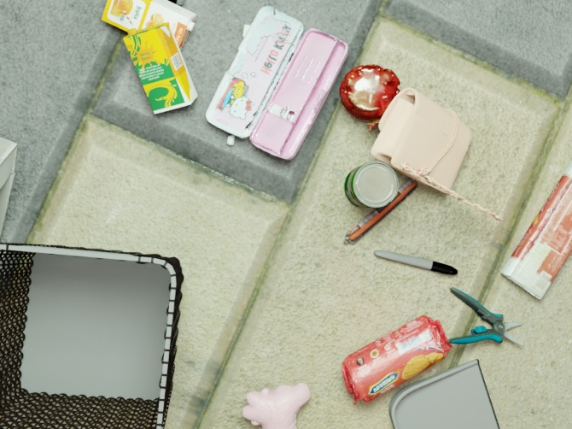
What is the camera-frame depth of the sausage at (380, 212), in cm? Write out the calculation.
Opposite edges: (344, 242), (416, 181)
True size parallel to the image plane ~ 14.6 cm
Size in pixels = sqrt((416 - 344)**2 + (242 - 181)**2) = 94 px
Focal length ~ 780 px
Distance from the camera = focal length * true size / size in pixels = 780 * 14.6 / 94 = 121.1 cm
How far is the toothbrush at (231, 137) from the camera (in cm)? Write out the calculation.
Opposite edges: (245, 23), (227, 145)
True size parallel to the image plane ~ 18.7 cm
Size in pixels = sqrt((245 - 227)**2 + (145 - 23)**2) = 123 px
Distance from the camera = focal length * true size / size in pixels = 780 * 18.7 / 123 = 118.6 cm
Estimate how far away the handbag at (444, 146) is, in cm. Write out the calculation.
Opposite edges: (372, 145), (502, 218)
True size parallel to the image plane ~ 21.7 cm
Size in pixels = sqrt((502 - 372)**2 + (218 - 145)**2) = 149 px
Distance from the camera = focal length * true size / size in pixels = 780 * 21.7 / 149 = 113.6 cm
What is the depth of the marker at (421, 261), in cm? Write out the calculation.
Opposite edges: (374, 252), (458, 271)
True size parallel to the image plane ~ 13.4 cm
Size in pixels = sqrt((458 - 374)**2 + (271 - 252)**2) = 86 px
Distance from the camera = focal length * true size / size in pixels = 780 * 13.4 / 86 = 121.5 cm
